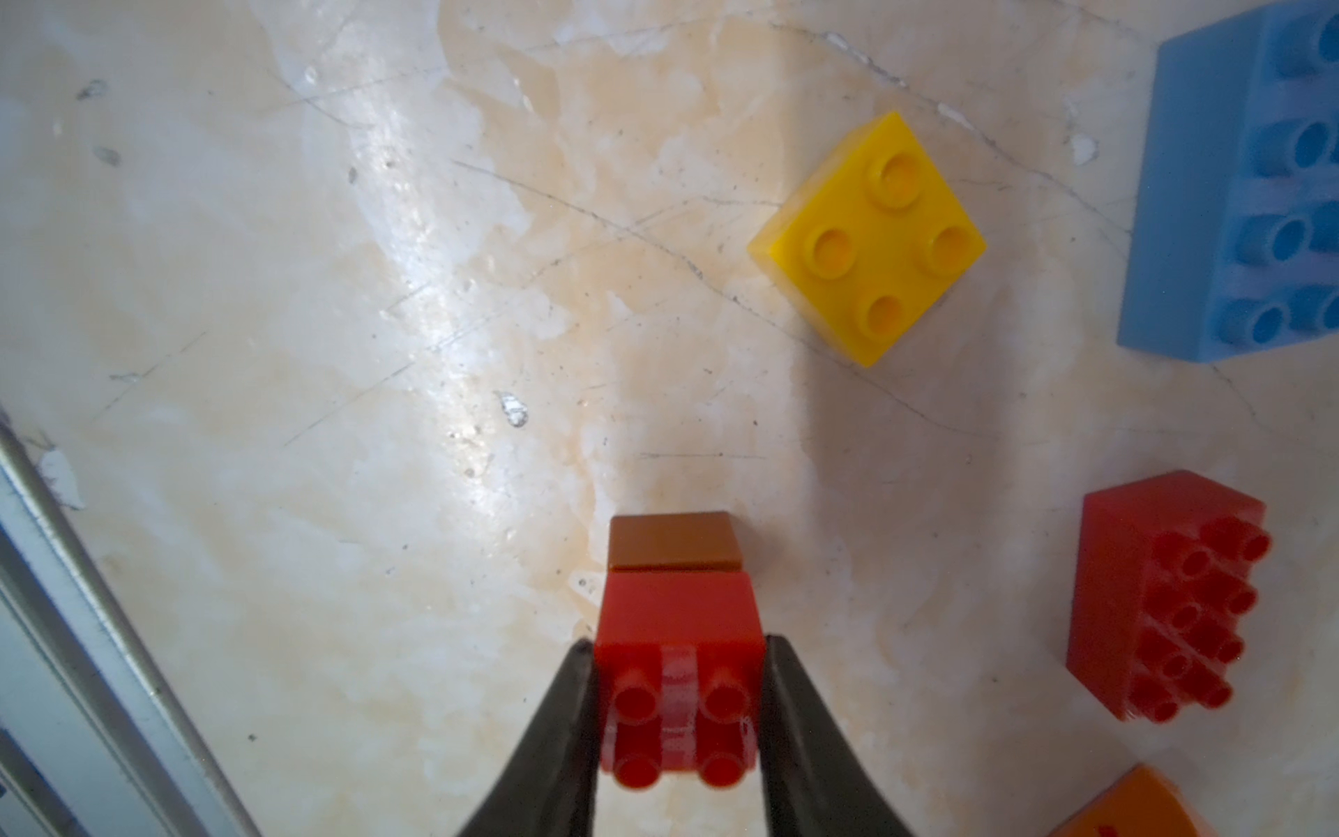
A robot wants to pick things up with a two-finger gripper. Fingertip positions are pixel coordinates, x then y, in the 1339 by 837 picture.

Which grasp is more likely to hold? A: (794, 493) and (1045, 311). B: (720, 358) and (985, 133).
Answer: B

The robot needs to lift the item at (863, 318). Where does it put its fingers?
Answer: [[756, 344], [947, 145]]

